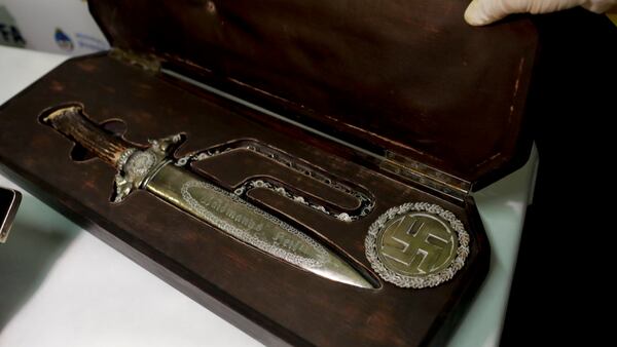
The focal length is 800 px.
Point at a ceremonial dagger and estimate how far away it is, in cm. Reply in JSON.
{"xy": [200, 195], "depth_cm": 78.1}
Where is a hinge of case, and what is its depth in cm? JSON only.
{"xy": [425, 176], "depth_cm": 76.6}
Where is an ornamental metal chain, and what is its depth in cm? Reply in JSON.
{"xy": [291, 191], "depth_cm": 78.3}
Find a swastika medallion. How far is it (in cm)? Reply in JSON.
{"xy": [416, 245], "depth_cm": 72.5}
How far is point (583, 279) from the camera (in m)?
0.952
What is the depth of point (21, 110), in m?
0.894
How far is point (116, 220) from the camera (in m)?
0.779
